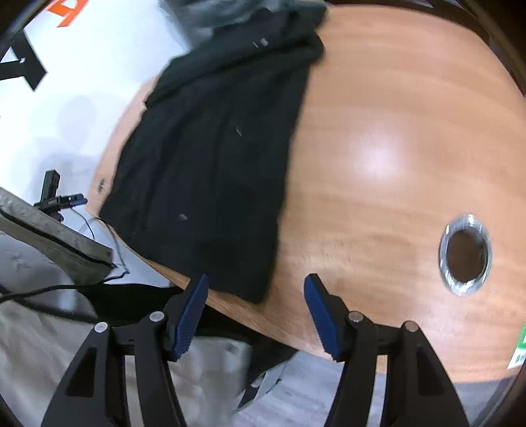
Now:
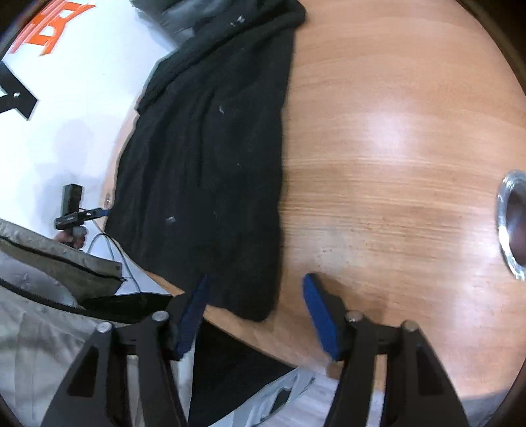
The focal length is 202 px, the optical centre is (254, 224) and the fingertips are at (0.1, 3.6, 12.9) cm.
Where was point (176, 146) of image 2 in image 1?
[190, 152]
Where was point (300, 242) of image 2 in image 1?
[290, 247]
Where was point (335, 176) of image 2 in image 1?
[323, 204]
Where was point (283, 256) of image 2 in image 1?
[277, 256]
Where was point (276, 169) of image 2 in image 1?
[279, 192]
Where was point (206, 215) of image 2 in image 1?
[216, 218]
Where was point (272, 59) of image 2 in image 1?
[286, 89]
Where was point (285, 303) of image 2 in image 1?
[275, 293]
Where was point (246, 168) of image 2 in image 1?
[254, 186]
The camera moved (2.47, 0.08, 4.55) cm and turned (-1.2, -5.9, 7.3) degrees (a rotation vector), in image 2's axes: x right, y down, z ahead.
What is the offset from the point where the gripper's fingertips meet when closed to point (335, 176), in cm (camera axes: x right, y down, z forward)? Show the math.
Same point in image 1: (323, 204)
Lens distortion: too large to triangulate
Depth by eye ≈ 13.1 cm
Right of the camera ≈ 5.7 cm
Down from the camera ≈ -3.3 cm
From the fingertips = (right, down, depth) - fingertips = (5.7, -3.3, 13.1) - (0.1, 3.6, 12.9) = (5.6, -6.9, 0.2) cm
Between the fingers? no
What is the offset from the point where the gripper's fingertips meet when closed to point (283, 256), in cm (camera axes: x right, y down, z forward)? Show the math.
Same point in image 1: (277, 256)
Lens distortion: small
Corrected for the turn = (277, 256) rotated by (1.2, 5.9, -7.3) degrees = (302, 248)
Shift in x = 302 - 283 = 19 px
Pixels from centre = 302 - 254 = 48 px
Depth = (focal length * move right - pixels from centre * move ahead) / shift = (202 * 2.47 - 48 * 4.55) / 19 = (498.94 - 218.4) / 19 = 280.54 / 19 = 14.8 cm
Right of the camera = (x - centre x) * depth / focal length = (283 - 254) * 14.8 / 202 = 2.1 cm
Down from the camera = (y - centre y) * depth / focal length = (256 - 224) * 14.8 / 202 = 2.3 cm
From the fingertips = (right, down, depth) - fingertips = (2.1, 2.3, 14.8) - (0.1, 3.6, 12.9) = (2.0, -1.3, 1.9) cm
Between the fingers? no
